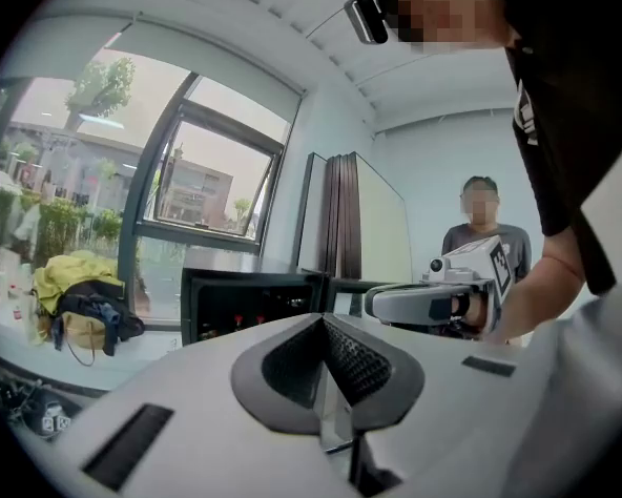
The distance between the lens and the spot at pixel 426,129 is 122cm.
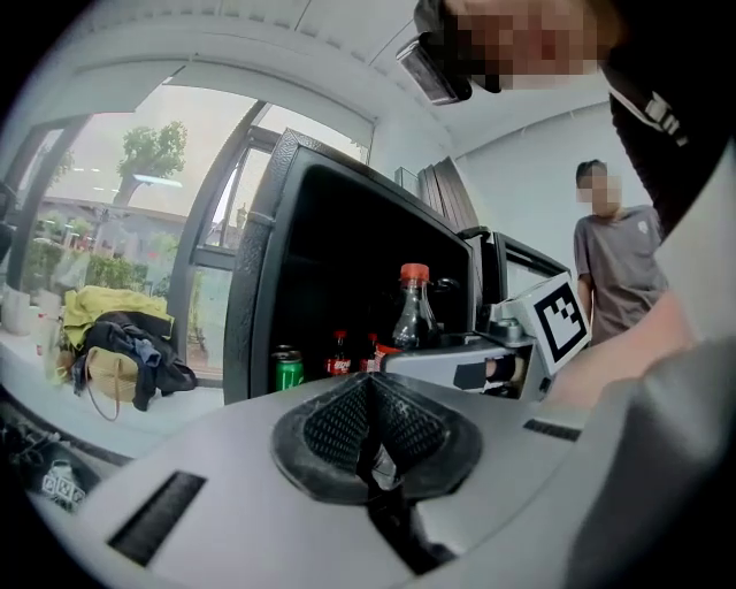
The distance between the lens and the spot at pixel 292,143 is 13cm.
